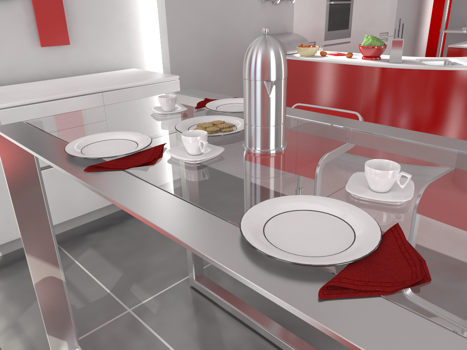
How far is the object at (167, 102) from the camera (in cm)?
138.3
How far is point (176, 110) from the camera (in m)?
1.379
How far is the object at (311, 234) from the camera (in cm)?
63.4
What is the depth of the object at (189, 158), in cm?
97.9
